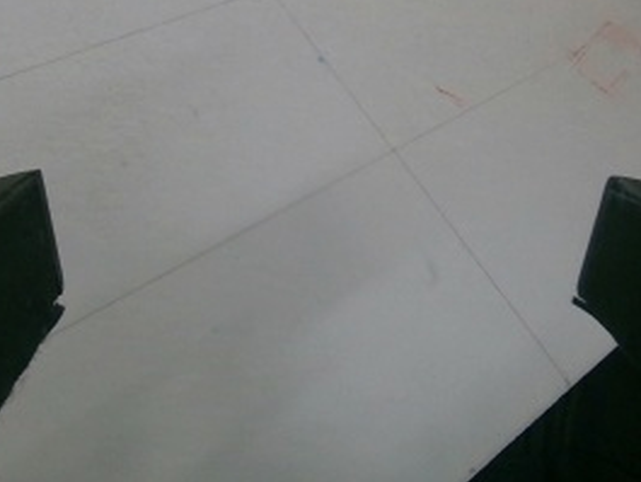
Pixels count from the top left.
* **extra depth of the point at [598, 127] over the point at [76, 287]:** 8.6 cm
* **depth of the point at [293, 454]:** 16.0 cm
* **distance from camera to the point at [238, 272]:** 17.7 cm
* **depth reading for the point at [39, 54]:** 18.8 cm
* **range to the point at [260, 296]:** 17.5 cm
